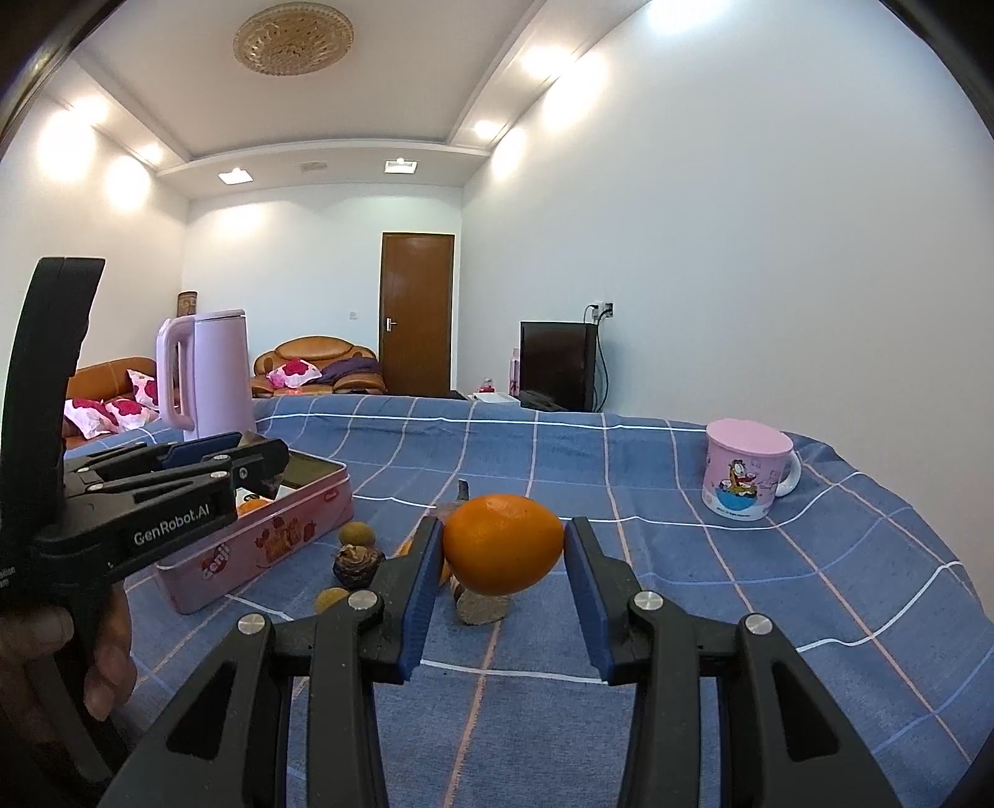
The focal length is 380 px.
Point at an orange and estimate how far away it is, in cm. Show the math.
Pixel: (502, 542)
Opposite edges: (503, 494), (503, 595)
Apparent size = 595 - 494 = 101 px
Actual size ~ 3.2 cm
Distance = focal length * actual size / apparent size = 380 * 3.2 / 101 = 12.0 cm
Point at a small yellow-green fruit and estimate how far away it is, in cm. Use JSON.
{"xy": [357, 534], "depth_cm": 27.0}
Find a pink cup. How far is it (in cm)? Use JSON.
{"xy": [750, 455], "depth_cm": 31.1}
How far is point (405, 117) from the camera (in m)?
2.49
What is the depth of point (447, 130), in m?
2.79
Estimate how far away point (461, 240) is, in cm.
414.1
